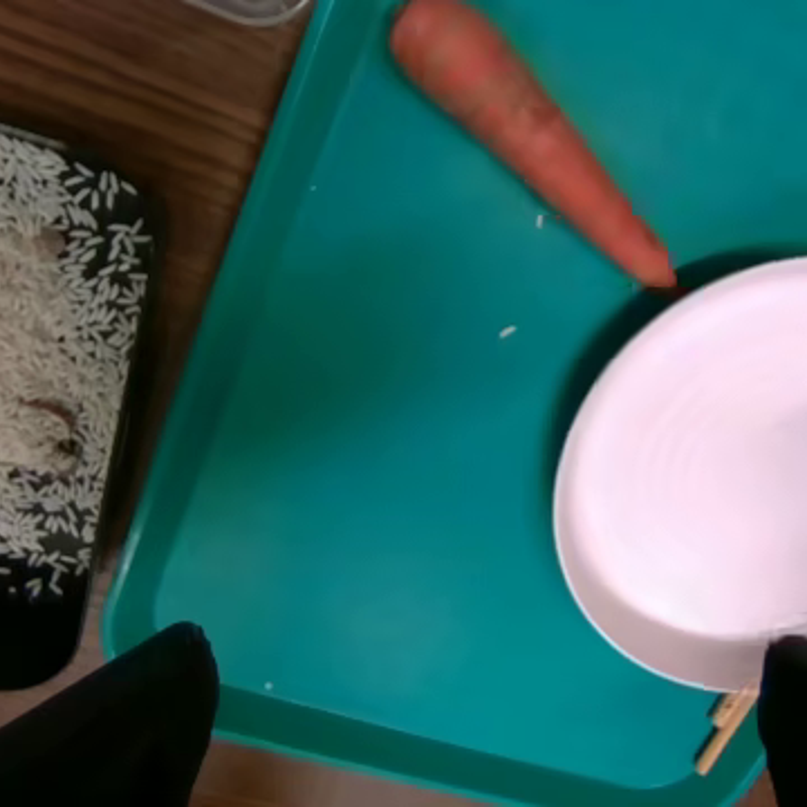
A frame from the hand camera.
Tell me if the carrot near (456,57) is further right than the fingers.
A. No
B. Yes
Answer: A.
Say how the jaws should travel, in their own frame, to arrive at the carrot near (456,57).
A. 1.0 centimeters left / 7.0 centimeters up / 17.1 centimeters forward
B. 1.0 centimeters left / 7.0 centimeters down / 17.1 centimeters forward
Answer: A.
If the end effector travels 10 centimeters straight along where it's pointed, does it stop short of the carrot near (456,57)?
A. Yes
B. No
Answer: A.
